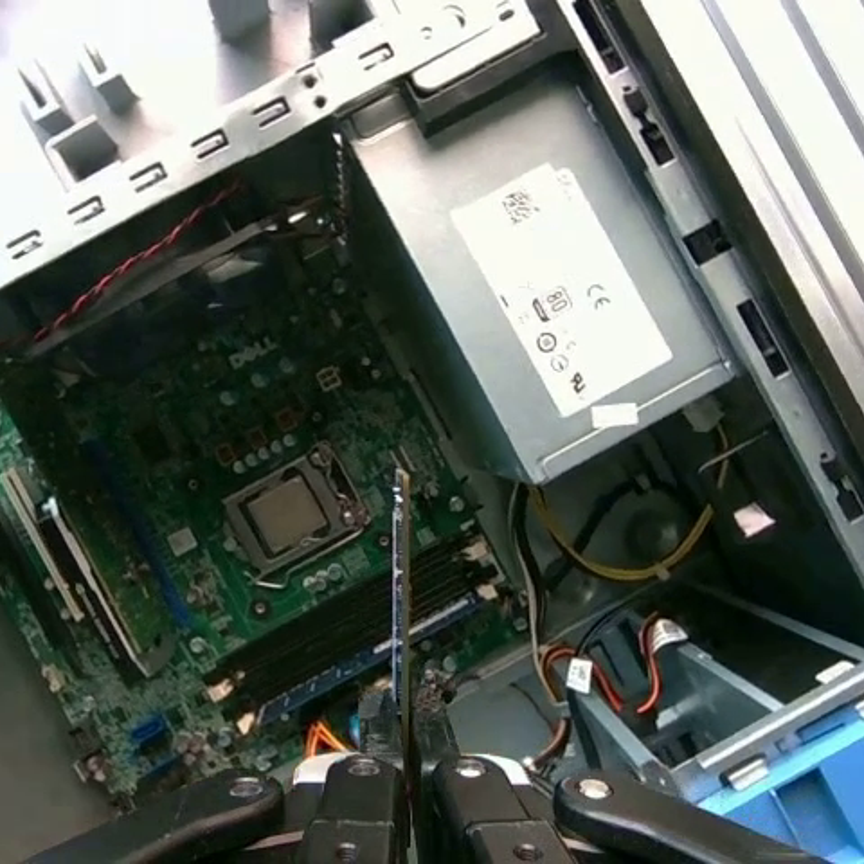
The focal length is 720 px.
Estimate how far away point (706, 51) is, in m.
0.391
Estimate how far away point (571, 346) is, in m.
0.238
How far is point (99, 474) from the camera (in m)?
0.365
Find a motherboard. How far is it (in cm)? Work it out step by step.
Position in the image: (177, 521)
Opposite edges: (16, 625), (430, 422)
Size in the image = sqrt((430 - 16)^2 + (625 - 422)^2) = 461 px
Physical size ≈ 24.6 cm
Depth = focal length * physical size / size in the image = 720 * 24.6 / 461 = 38.4 cm
